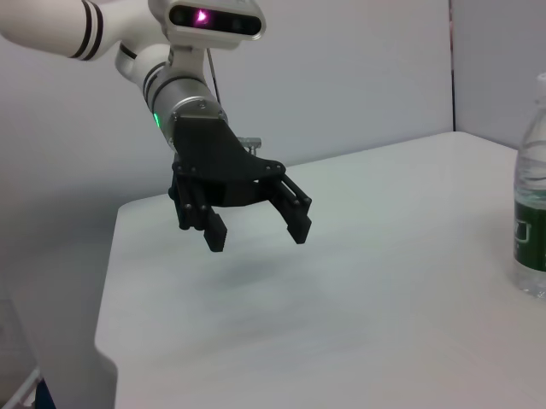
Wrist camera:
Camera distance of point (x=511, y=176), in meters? 0.683 m
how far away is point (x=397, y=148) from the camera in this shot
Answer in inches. 34.5 in
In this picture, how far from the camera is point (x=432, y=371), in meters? 0.372 m
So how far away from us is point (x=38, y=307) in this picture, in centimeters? 86.4 cm
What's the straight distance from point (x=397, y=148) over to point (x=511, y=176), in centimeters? 22.7 cm
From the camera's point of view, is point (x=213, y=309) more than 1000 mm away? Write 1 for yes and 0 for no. 0
